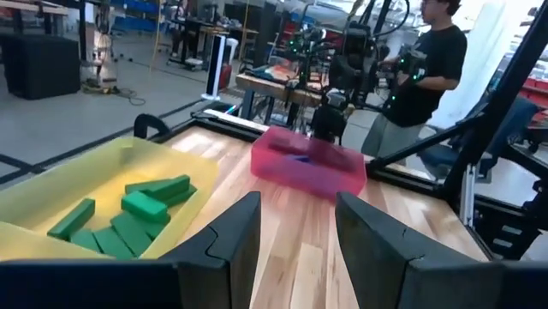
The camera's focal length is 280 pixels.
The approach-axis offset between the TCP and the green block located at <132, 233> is 209 mm.
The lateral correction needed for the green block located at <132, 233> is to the left.
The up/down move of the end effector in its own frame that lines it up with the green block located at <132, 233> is 162 mm down.
